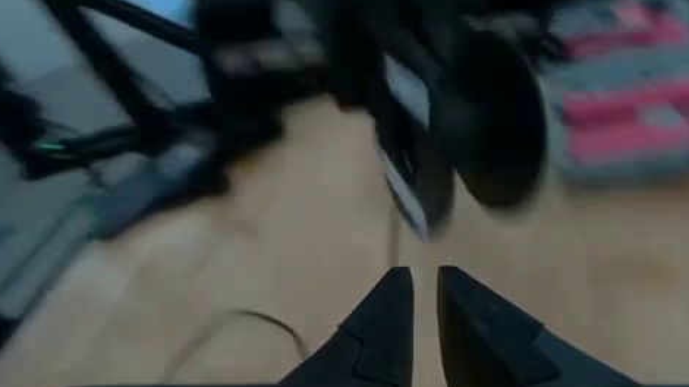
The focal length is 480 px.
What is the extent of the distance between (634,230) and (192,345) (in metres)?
0.311

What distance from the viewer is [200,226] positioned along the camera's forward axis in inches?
19.06

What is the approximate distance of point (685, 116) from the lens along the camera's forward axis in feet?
0.956

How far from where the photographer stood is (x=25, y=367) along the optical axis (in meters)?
0.423

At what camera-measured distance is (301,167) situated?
1.609ft

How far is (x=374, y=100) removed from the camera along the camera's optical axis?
212mm

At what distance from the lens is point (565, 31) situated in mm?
439

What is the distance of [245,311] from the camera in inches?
14.25

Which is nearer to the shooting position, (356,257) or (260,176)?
(356,257)

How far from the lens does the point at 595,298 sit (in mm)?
250

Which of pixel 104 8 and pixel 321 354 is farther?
pixel 104 8

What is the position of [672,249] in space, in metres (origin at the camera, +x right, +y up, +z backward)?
(0.184, -0.032, -0.252)

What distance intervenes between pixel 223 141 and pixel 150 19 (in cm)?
17.9

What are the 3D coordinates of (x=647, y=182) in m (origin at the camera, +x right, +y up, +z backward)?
(0.197, 0.007, -0.294)

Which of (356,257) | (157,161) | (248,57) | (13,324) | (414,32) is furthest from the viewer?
(157,161)

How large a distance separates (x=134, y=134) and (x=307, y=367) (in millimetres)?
740

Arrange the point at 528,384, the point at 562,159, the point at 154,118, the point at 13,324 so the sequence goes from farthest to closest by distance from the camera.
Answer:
1. the point at 154,118
2. the point at 13,324
3. the point at 562,159
4. the point at 528,384

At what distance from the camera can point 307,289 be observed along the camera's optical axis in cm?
35.2

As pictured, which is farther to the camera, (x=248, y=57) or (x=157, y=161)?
(x=157, y=161)

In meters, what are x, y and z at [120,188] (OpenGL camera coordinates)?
(-0.259, 0.006, -0.572)

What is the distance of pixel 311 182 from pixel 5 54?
14.500 feet

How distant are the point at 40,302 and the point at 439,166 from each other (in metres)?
0.483

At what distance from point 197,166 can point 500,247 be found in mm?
362
